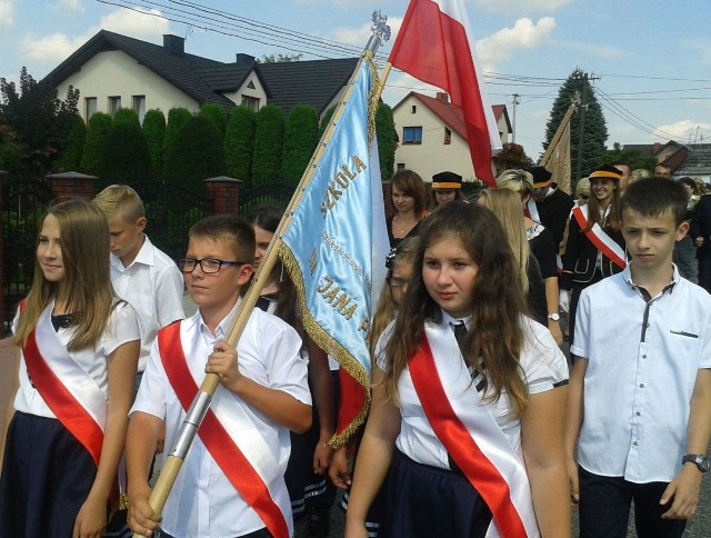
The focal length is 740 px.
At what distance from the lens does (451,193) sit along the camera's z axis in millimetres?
5688

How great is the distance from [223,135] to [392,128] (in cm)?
687

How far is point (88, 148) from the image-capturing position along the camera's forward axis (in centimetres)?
2422

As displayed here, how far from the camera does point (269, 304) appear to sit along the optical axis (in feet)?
10.6

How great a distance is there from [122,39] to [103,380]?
1384 inches

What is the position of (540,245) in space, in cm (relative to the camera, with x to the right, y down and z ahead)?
(119, -15, 476)

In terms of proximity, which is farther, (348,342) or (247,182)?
(247,182)

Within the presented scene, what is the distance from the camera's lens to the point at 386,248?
10.8 feet

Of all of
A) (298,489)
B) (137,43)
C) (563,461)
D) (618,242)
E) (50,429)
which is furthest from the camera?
(137,43)

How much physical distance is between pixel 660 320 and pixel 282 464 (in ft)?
4.56

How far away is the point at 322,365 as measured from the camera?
127 inches

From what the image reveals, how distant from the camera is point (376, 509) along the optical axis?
9.93 feet

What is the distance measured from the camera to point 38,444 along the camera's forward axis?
2500mm

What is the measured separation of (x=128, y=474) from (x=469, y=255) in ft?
4.11

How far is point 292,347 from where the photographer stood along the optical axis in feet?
8.00

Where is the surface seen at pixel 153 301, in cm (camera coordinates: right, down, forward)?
(-95, 15, 347)

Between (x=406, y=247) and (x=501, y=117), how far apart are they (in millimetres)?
63001

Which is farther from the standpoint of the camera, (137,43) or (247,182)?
(137,43)

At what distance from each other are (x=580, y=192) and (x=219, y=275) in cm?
685

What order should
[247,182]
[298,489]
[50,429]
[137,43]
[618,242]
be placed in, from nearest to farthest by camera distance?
[50,429] < [298,489] < [618,242] < [247,182] < [137,43]

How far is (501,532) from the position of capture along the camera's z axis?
6.60ft

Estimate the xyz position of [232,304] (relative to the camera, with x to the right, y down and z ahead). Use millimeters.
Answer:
(-415, 118, 2492)

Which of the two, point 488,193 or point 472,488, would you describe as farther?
point 488,193
